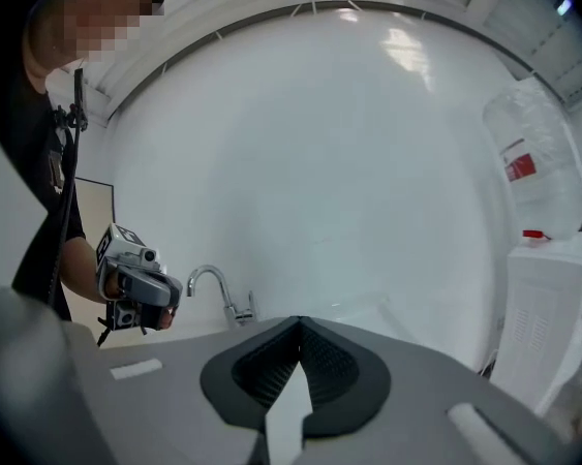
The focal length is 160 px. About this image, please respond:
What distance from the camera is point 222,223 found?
0.576 meters

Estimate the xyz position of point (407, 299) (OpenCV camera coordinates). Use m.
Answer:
(0.399, 0.229, 0.424)

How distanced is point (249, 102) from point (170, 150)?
1.593 feet

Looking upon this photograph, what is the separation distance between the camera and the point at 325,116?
0.515 metres

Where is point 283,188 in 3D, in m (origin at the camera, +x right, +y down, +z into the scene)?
(-0.026, -0.153, 0.532)

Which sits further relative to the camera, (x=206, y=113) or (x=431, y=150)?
(x=206, y=113)

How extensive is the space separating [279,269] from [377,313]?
1.223 ft

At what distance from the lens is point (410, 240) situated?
43.3cm

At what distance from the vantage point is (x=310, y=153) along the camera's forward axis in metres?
0.519

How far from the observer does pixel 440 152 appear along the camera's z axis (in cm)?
41.2

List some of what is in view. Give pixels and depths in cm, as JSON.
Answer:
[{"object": "chrome faucet", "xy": [231, 311], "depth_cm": 50.3}]

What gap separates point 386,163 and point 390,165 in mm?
16

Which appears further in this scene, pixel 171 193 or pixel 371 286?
pixel 171 193

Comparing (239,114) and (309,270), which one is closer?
(309,270)

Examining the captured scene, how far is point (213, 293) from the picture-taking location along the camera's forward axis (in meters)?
0.574

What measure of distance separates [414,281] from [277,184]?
0.585m

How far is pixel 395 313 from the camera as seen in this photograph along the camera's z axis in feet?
1.408

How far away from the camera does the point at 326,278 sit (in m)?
0.487
